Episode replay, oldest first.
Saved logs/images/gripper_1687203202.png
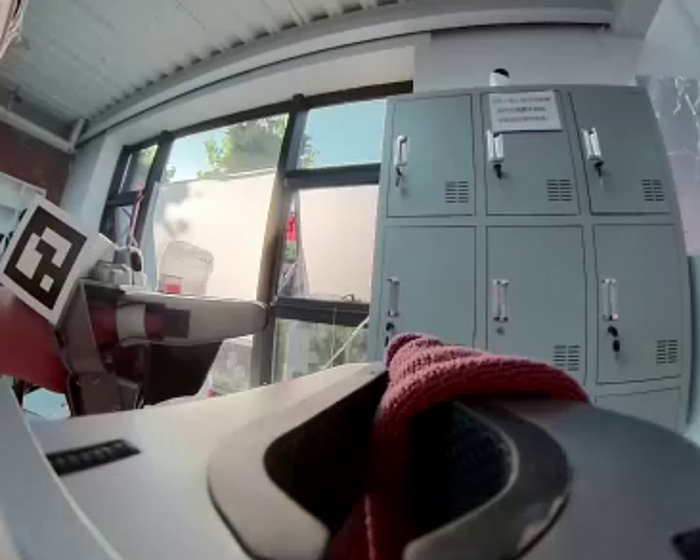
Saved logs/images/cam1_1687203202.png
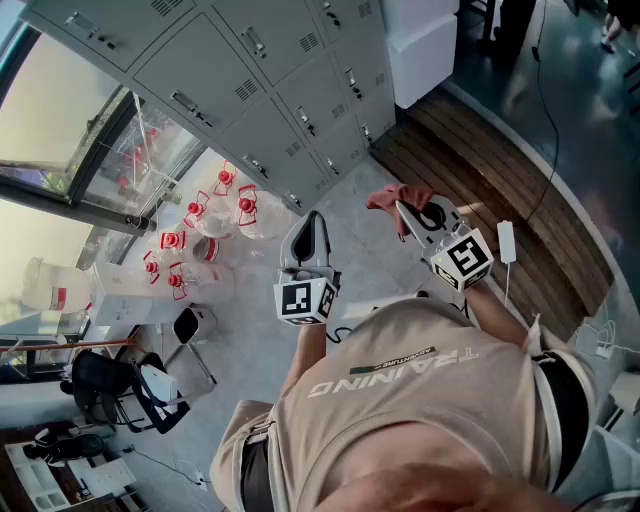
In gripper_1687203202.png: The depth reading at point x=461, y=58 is 1.240 m.
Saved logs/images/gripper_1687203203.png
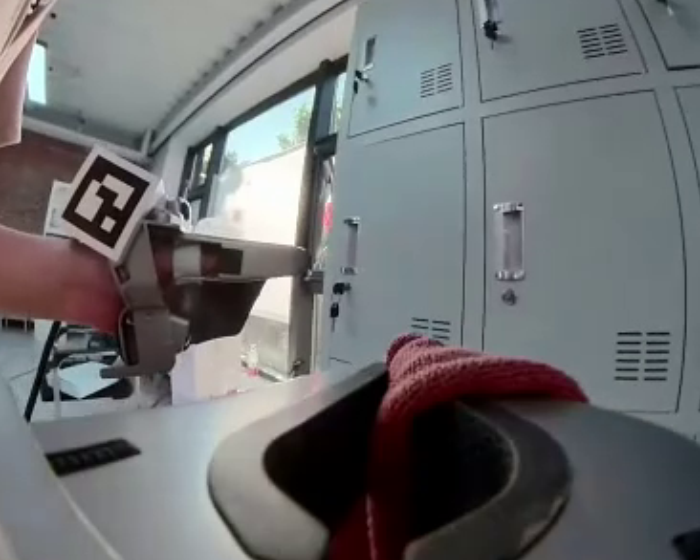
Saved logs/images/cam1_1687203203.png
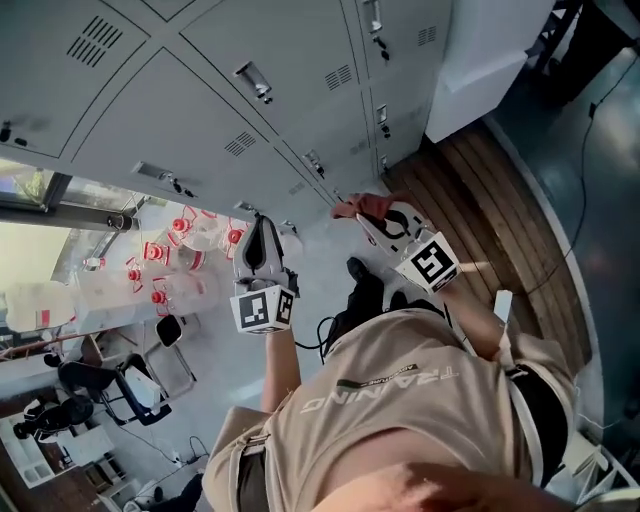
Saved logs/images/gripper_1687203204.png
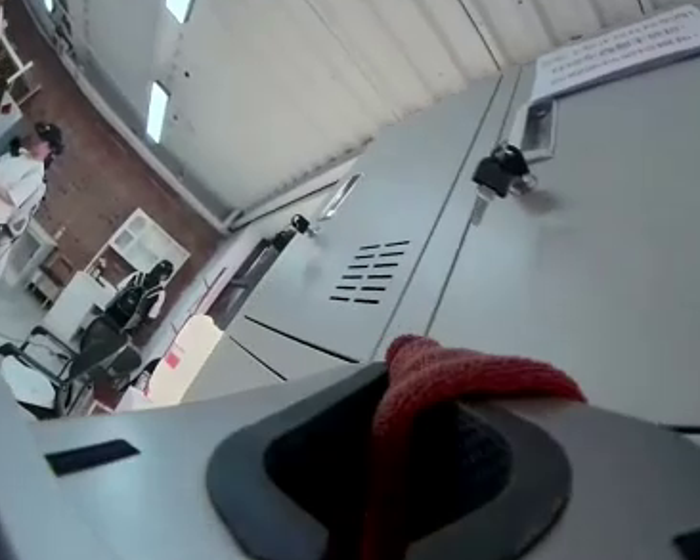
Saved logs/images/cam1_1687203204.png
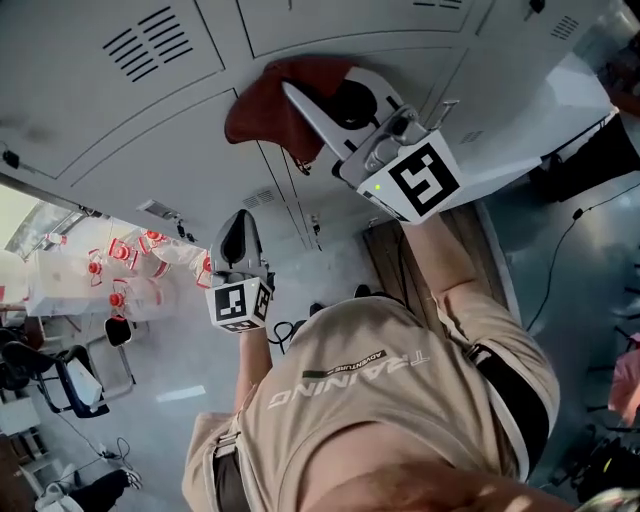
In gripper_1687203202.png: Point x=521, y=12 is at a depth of 0.992 m.
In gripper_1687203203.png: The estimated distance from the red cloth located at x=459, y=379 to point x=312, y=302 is 1.718 m.
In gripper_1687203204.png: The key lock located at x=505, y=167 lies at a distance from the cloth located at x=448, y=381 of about 0.133 m.
